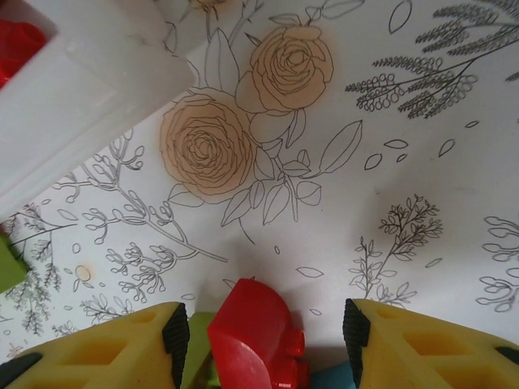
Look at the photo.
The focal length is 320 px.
Which horizontal and vertical shift centers the end effector on the glossy red plastic brick near <244, 351>?
Answer:
7 millimetres left; 15 millimetres down.
Can you tell how far the glossy red plastic brick near <244, 351> is from the camera?
Answer:
About 99 millimetres.
